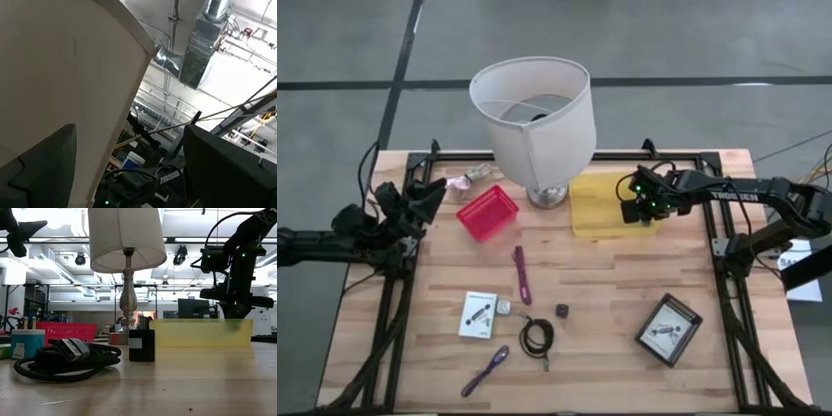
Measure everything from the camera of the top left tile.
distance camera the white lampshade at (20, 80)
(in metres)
0.208 m.
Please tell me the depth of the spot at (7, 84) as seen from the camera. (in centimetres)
20.6 cm.
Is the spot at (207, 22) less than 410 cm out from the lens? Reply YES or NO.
YES.
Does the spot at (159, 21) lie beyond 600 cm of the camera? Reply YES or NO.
NO.
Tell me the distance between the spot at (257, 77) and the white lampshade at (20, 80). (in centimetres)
361.2 cm.
